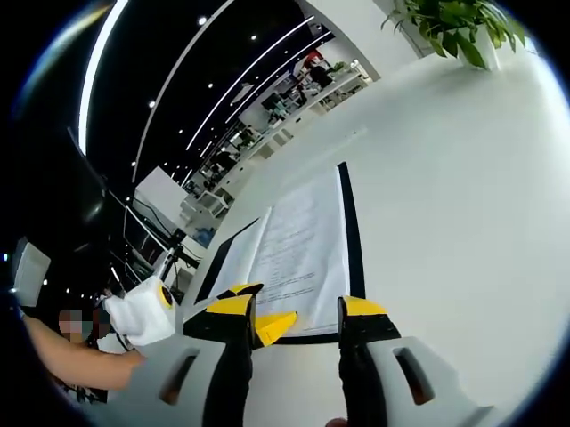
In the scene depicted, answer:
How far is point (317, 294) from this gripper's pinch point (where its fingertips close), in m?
0.063

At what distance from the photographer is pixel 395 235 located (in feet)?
0.568

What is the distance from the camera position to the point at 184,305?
20.19 inches

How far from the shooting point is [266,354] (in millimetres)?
178

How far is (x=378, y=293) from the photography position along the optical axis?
5.78 inches

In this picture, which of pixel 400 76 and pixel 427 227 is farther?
pixel 400 76

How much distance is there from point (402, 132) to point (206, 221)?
3.908m

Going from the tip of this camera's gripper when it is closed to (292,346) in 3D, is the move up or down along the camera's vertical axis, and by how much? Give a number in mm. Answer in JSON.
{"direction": "down", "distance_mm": 76}

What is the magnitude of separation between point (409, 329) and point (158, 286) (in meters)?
0.230

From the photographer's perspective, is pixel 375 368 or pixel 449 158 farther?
pixel 449 158

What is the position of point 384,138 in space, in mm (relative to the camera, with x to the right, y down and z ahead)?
(178, -154, 312)

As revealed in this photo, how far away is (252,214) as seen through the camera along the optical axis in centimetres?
57.9

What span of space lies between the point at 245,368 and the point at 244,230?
1.543ft

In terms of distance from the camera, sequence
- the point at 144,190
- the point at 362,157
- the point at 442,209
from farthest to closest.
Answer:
the point at 144,190
the point at 362,157
the point at 442,209

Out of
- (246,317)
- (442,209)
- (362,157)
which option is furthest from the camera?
(362,157)

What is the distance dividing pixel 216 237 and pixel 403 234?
2.384 ft

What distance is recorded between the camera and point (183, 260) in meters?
0.751

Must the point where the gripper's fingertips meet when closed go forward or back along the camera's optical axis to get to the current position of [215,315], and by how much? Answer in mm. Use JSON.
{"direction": "back", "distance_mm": 46}

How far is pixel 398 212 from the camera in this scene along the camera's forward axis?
0.618 feet

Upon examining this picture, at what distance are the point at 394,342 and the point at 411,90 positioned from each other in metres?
0.607

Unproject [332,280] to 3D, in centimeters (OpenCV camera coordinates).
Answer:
(4.1, 6.5, 18.2)

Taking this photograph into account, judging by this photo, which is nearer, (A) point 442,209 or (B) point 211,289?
(A) point 442,209

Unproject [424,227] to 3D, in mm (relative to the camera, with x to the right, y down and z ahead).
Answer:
(129, 10, 151)

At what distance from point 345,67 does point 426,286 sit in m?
5.527

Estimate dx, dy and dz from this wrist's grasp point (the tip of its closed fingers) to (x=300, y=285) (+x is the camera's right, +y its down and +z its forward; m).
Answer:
(0.005, 0.017, 0.085)

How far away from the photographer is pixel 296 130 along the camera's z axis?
2260mm

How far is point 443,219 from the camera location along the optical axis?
0.138 m
